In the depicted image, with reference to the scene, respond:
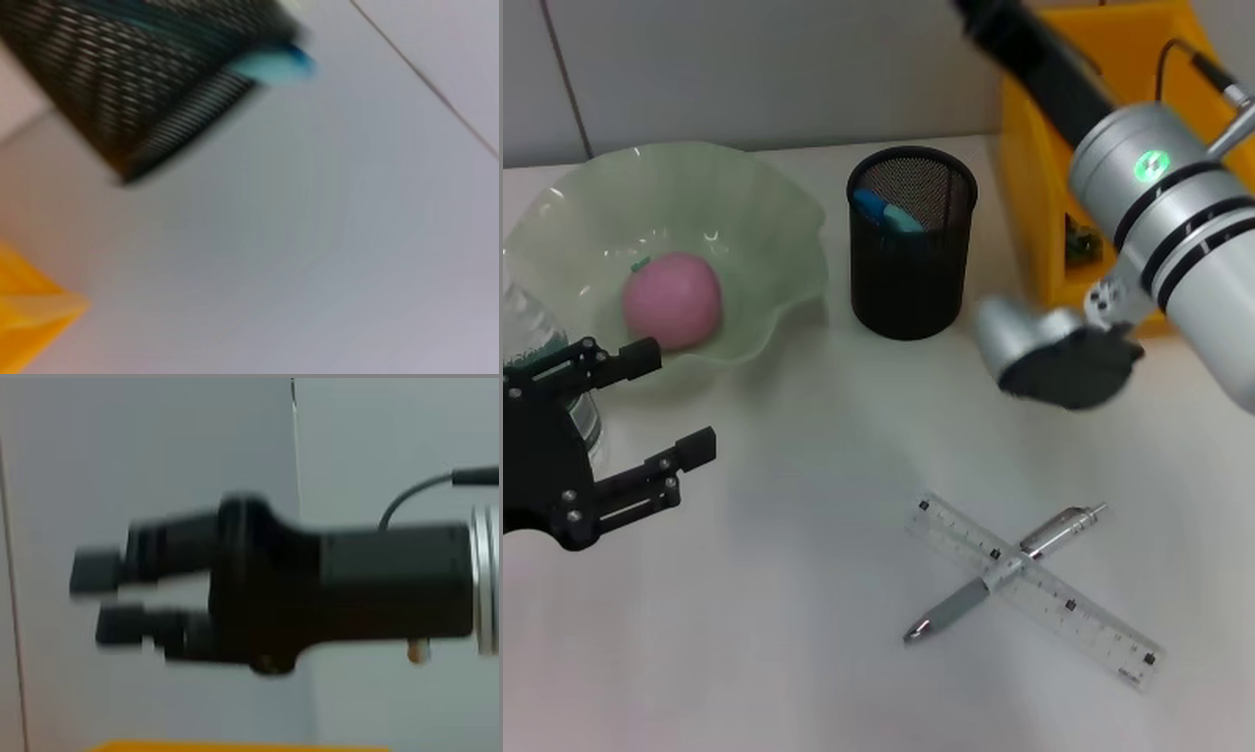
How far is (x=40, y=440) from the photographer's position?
63.0 cm

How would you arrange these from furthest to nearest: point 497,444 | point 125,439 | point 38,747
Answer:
point 497,444
point 125,439
point 38,747

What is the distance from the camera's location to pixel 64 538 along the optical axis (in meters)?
0.646

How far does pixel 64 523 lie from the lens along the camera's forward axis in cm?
64.7

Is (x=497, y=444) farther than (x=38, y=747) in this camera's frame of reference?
Yes

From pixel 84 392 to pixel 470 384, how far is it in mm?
372

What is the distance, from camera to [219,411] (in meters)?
0.824

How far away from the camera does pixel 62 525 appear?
25.39 inches

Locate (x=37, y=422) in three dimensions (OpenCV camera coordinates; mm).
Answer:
(-125, -84, 629)

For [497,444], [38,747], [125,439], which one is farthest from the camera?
[497,444]

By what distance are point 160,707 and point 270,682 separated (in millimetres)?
175

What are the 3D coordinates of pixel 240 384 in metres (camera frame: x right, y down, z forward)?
(-0.008, -0.146, 0.858)

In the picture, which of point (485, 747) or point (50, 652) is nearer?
point (50, 652)

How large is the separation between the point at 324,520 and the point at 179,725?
278 millimetres

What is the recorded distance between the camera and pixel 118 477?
2.296 feet

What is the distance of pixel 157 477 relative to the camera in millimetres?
741

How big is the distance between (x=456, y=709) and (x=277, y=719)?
0.161m

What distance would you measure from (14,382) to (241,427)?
0.277m

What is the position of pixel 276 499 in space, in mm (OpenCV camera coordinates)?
(23, -56, 911)

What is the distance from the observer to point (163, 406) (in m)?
0.754

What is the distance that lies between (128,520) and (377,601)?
12.54 inches

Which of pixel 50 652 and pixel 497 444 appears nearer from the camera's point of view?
pixel 50 652

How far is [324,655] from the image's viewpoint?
96.5 cm
